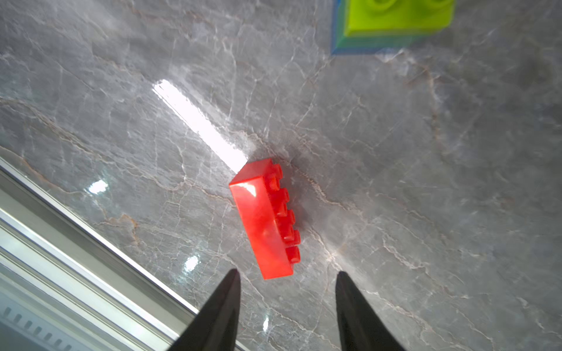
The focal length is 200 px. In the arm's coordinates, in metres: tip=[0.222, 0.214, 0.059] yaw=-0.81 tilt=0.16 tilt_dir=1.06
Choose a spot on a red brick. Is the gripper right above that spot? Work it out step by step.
Red brick: at (262, 218)
Going straight down, the gripper lands at: (289, 253)
Error right in the picture ≈ -0.014 m
Error up in the picture ≈ 0.022 m
Picture right, in the arm's axes = (cos(yaw), sin(yaw)) = (cos(-0.81), sin(-0.81)) = (0.689, -0.724)
Picture up, in the arm's axes = (-sin(yaw), cos(yaw)) = (0.724, 0.689)
Move = error right × picture right + error up × picture up = -0.014 × (0.689, -0.724) + 0.022 × (0.724, 0.689) = (0.006, 0.025) m
Target = tip + move = (0.222, 0.214) + (0.006, 0.025) = (0.228, 0.239) m
Distance to move = √(0.006² + 0.025²) = 0.026 m
Lined up (within 0.02 m)? 0.026 ≥ 0.02, so no
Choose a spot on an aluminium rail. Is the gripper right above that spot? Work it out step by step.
Aluminium rail: at (76, 242)
Going straight down, the gripper lands at: (289, 253)
Error right in the picture ≈ -0.183 m
Error up in the picture ≈ -0.030 m, ignoring height (the point only appears above the landing spot because of the viewpoint)
Picture right, in the arm's axes = (cos(yaw), sin(yaw)) = (cos(-0.81), sin(-0.81)) = (0.689, -0.724)
Picture up, in the arm's axes = (-sin(yaw), cos(yaw)) = (0.724, 0.689)
Move = error right × picture right + error up × picture up = -0.183 × (0.689, -0.724) + (-0.030) × (0.724, 0.689) = (-0.148, 0.112) m
Target = tip + move = (0.222, 0.214) + (-0.148, 0.112) = (0.074, 0.326) m
Distance to move = √((-0.148)² + 0.112²) = 0.186 m
Lined up (within 0.02 m)? 0.186 ≥ 0.02, so no
